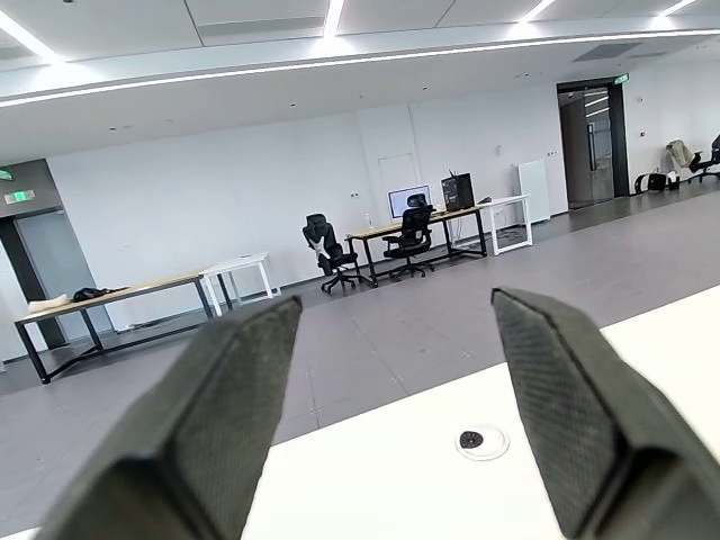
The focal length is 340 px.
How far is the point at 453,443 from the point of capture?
38.3 cm

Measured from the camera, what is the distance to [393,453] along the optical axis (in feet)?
1.269

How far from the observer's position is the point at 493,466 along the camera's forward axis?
13.64 inches

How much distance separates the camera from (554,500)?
71mm

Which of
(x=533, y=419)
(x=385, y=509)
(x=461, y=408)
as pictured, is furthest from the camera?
(x=461, y=408)

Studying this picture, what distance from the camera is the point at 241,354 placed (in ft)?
0.223

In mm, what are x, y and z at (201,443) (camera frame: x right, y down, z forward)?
(-30, 26, 57)

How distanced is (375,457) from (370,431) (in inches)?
1.65

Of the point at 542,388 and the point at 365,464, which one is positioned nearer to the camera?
the point at 542,388

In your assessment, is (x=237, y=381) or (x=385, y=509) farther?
(x=385, y=509)

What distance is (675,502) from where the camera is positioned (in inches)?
1.81

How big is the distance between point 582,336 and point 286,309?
6.7 centimetres

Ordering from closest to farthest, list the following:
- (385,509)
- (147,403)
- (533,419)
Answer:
(147,403) → (533,419) → (385,509)

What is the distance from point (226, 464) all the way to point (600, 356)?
0.232 feet

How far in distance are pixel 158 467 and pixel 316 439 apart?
0.418m

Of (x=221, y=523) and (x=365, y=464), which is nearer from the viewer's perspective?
(x=221, y=523)

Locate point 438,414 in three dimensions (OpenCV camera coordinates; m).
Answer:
(0.076, 0.162, 0.433)

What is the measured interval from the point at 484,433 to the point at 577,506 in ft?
1.187

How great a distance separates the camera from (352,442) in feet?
1.358

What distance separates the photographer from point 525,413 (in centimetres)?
8.2

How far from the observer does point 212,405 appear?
0.060m

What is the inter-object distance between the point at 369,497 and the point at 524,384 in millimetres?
321

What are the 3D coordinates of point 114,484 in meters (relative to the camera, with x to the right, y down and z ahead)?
(-0.037, 0.027, 0.047)
